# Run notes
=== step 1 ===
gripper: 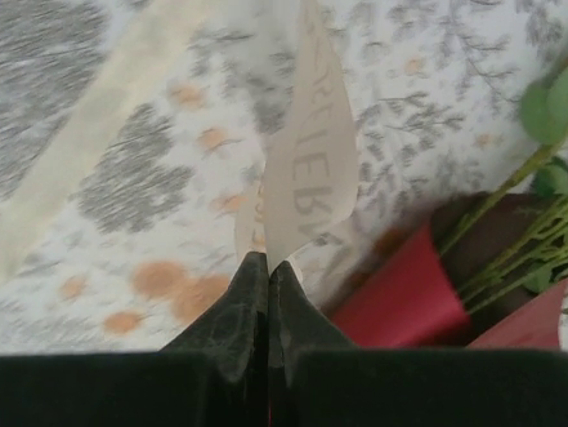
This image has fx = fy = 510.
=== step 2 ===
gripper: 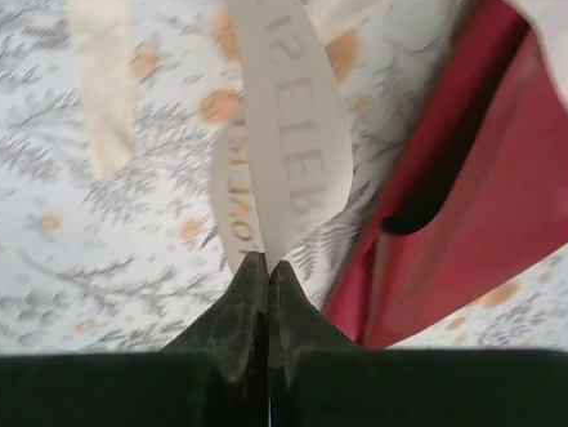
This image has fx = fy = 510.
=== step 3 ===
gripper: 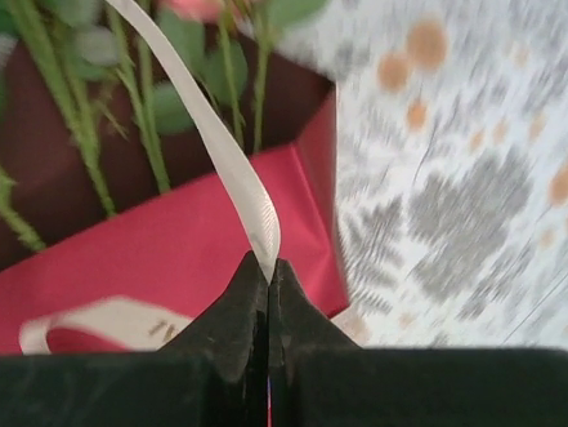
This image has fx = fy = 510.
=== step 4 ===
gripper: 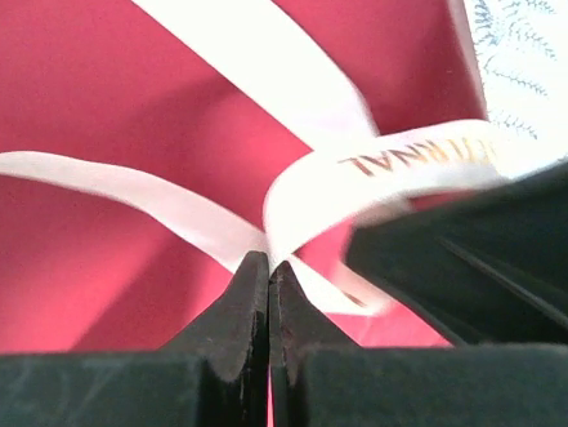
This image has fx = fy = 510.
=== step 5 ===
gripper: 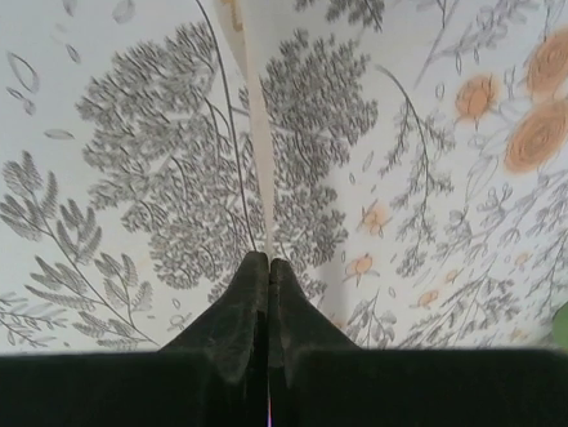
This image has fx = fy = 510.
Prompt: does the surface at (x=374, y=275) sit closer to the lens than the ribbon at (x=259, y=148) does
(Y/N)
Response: N

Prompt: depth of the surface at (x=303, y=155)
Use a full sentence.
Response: The surface at (x=303, y=155) has a depth from the camera of 193 millimetres.

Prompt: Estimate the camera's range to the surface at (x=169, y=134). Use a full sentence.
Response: The camera is separated from the surface at (x=169, y=134) by 164 millimetres.

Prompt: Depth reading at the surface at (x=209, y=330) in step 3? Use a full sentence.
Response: The surface at (x=209, y=330) in step 3 appears at a camera distance of 89 millimetres.

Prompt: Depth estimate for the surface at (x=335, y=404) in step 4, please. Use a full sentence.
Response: The z-distance from the camera to the surface at (x=335, y=404) in step 4 is 33 millimetres.

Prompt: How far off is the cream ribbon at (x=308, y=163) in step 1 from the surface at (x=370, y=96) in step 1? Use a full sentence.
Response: The real-world distance between the surface at (x=370, y=96) in step 1 and the cream ribbon at (x=308, y=163) in step 1 is approximately 179 millimetres.

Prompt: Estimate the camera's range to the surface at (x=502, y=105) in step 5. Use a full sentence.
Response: From the lens, the surface at (x=502, y=105) in step 5 is about 221 millimetres away.

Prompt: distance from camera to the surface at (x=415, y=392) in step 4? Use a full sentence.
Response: The surface at (x=415, y=392) in step 4 appears at a camera distance of 33 millimetres.

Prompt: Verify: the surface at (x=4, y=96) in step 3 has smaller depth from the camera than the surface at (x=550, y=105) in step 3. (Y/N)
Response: Y

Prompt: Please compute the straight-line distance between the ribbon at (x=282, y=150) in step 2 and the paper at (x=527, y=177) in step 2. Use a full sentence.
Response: The estimated distance from the paper at (x=527, y=177) in step 2 to the ribbon at (x=282, y=150) in step 2 is 260 millimetres.

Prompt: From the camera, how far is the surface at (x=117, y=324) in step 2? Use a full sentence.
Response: The z-distance from the camera to the surface at (x=117, y=324) in step 2 is 329 millimetres.

